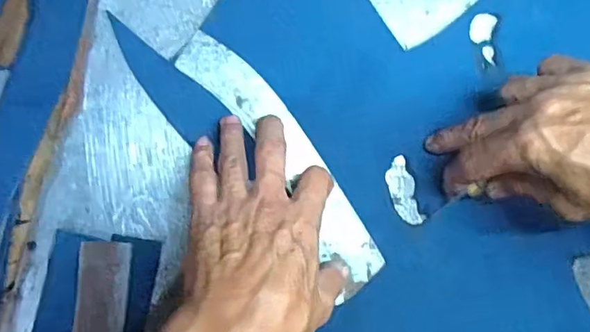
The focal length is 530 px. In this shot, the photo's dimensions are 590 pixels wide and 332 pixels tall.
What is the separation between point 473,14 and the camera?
0.389 meters

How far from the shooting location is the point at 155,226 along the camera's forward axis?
14.80 inches

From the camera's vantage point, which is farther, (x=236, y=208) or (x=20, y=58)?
(x=20, y=58)

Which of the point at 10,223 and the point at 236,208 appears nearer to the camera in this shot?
the point at 236,208

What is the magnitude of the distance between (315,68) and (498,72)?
13.4cm

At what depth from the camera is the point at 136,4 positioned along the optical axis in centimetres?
37.3

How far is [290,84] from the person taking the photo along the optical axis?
1.252 ft

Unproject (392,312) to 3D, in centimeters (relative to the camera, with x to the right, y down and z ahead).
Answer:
(7.0, 10.6, 38.3)

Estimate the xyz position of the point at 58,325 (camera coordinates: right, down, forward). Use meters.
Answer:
(-0.161, 0.108, 0.361)

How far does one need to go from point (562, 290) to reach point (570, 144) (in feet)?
0.502

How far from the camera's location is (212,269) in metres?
0.284

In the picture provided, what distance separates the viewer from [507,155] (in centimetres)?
29.9

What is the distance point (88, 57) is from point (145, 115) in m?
0.057

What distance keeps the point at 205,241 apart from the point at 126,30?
17.0 cm

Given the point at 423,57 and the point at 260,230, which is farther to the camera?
the point at 423,57

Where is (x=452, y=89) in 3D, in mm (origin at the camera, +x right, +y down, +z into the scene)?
(115, -55, 386)

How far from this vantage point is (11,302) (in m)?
0.364

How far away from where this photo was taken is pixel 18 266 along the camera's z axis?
0.365 meters

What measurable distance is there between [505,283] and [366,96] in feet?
0.555

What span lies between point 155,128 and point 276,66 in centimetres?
9.7

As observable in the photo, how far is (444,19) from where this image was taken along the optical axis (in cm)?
39.2
